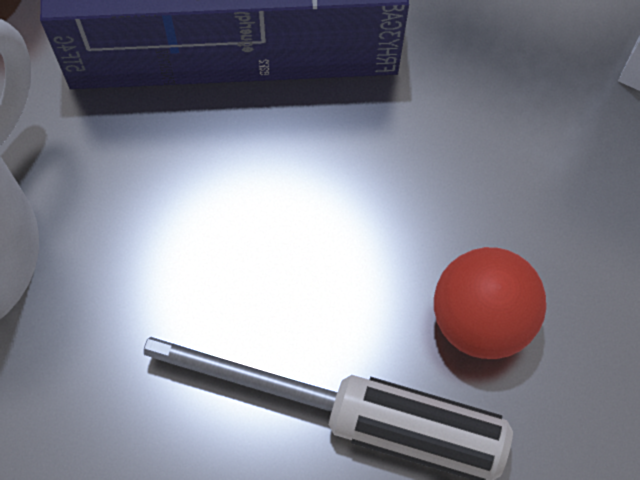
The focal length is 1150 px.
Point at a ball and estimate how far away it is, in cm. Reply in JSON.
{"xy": [490, 303], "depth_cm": 42.0}
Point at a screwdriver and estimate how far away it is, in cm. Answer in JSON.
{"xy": [376, 414], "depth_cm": 42.3}
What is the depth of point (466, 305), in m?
0.423
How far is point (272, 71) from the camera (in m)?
0.487
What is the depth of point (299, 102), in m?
0.492
